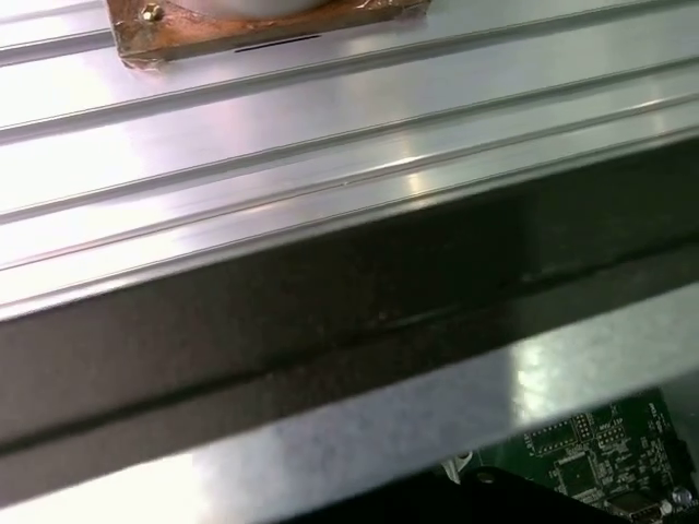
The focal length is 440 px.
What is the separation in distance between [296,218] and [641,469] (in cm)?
18.9

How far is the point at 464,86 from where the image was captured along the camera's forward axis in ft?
0.740

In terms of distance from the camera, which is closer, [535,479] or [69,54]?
[535,479]

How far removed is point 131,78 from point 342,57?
0.104m

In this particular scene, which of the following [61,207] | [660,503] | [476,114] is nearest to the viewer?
[660,503]

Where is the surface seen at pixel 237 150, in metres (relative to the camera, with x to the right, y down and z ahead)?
(-0.053, -0.056, 0.208)

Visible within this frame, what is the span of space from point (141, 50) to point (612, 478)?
0.284 metres

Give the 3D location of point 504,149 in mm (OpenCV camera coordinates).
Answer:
(81, -61, 223)

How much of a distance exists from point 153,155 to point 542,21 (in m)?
0.218

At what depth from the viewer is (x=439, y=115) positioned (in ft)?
0.728

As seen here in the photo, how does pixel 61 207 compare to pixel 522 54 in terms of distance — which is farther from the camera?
pixel 522 54

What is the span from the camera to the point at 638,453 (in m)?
0.186

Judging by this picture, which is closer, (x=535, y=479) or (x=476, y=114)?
(x=535, y=479)

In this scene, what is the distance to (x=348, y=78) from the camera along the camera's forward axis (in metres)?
0.220

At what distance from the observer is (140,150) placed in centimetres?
20.3

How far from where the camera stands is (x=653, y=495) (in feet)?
0.595

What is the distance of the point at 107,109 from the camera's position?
20.4 centimetres

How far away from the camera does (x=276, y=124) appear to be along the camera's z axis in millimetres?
212

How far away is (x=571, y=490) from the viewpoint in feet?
0.594

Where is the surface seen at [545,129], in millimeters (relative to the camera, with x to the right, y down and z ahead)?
(104, -72, 227)

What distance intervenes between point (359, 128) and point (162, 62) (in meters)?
0.101

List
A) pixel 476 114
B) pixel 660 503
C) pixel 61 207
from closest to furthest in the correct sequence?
pixel 660 503
pixel 61 207
pixel 476 114

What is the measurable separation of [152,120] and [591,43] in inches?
9.33
